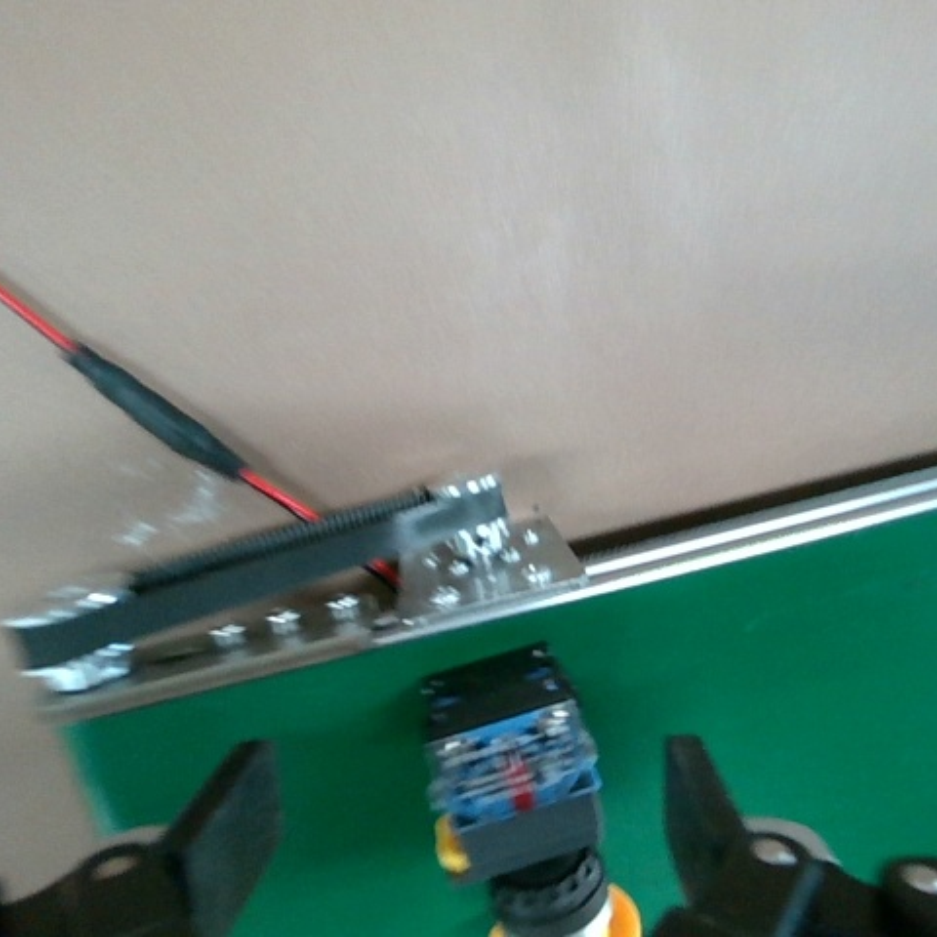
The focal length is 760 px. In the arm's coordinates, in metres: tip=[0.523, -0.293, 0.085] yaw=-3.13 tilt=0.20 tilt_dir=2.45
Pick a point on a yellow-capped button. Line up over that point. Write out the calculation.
Yellow-capped button: pixel (510, 772)
Where the gripper would land: (474, 763)
Offset right in the picture ≈ 0.007 m
Offset up in the picture ≈ -0.001 m
Picture right, in the arm's axes = (cos(yaw), sin(yaw)) = (cos(-3.13), sin(-3.13)) = (-1.000, -0.012)
Picture up, in the arm's axes = (-sin(yaw), cos(yaw)) = (0.012, -1.000)
Move = offset right × picture right + offset up × picture up = 0.007 × (-1.000, -0.012) + (-0.001) × (0.012, -1.000) = (-0.007, 0.001) m
Target = tip + move = (0.523, -0.293) + (-0.007, 0.001) = (0.516, -0.292) m
Length of the move = √((-0.007)² + 0.001²) = 0.007 m
Already lined up (within 0.02 m)? 0.007 < 0.02, so yes
